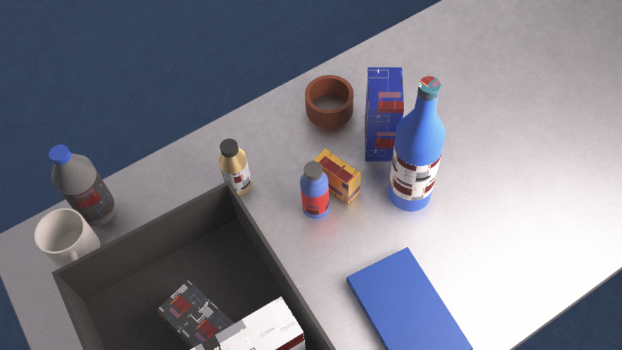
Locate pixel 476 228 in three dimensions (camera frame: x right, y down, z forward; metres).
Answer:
(0.286, 0.092, 1.079)

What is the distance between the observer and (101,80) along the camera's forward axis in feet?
7.447

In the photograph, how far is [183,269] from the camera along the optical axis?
1.059m

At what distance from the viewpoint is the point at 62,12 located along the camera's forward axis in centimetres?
246.2

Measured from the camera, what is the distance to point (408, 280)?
1011 mm

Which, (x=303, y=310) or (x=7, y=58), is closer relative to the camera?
(x=303, y=310)

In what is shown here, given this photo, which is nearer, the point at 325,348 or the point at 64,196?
the point at 325,348

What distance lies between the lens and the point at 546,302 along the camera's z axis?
1005 millimetres

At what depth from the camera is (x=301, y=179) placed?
1.031 m

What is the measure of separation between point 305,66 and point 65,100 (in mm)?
863

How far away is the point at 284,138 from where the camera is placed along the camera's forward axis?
3.918 ft

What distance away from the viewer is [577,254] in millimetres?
1046

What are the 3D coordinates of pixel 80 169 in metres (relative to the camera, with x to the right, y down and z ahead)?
(-0.368, -0.008, 0.999)

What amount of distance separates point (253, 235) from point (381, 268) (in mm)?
217

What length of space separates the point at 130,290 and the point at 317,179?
0.365m

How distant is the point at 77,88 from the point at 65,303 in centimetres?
151.1
